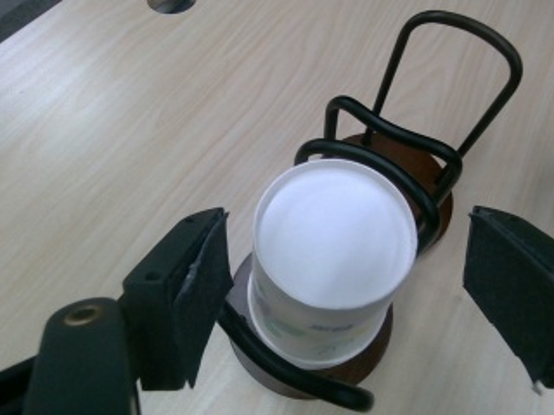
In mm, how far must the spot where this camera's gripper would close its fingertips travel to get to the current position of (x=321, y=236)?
19

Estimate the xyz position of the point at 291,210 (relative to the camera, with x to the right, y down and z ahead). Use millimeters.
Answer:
(6, 1, 135)

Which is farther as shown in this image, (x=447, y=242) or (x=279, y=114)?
(x=279, y=114)

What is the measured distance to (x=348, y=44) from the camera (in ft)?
1.170

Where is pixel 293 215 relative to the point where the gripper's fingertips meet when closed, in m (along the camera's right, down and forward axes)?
(-0.015, -0.004, 0.023)

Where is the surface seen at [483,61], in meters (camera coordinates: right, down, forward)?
(0.201, -0.142, 0.345)

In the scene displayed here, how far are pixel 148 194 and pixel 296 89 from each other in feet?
0.508

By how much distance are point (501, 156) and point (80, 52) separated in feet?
1.256

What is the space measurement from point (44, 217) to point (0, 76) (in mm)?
152

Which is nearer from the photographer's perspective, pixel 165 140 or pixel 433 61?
pixel 165 140

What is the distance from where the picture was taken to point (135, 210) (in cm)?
28.4

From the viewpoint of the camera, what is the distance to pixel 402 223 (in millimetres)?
129

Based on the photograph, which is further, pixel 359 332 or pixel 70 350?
pixel 359 332

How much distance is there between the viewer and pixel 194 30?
0.367 m

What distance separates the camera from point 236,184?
0.292 m

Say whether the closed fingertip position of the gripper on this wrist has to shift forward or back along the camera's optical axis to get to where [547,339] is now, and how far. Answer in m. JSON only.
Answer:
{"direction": "back", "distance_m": 0.045}

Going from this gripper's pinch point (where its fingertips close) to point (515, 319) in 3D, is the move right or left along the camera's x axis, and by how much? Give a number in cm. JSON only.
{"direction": "right", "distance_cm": 3.1}

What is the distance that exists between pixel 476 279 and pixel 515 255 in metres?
0.018

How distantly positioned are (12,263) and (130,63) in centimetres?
19.2

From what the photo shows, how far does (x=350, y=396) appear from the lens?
11.3cm

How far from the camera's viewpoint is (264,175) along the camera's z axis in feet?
0.965

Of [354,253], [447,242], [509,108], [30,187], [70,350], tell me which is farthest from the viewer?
[509,108]

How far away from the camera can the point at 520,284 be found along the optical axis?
0.244 ft

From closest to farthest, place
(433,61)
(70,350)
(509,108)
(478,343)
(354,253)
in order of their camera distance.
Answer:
(70,350)
(354,253)
(478,343)
(509,108)
(433,61)

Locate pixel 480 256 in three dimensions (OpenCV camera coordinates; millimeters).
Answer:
(51, 12, 90)

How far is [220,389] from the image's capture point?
0.229 m

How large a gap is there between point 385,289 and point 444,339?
0.152m
